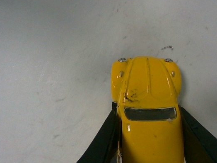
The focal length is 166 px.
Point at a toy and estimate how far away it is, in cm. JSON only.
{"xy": [148, 111], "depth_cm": 8.8}
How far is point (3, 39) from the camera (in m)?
0.12
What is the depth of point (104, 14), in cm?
12.4
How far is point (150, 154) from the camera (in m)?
0.08
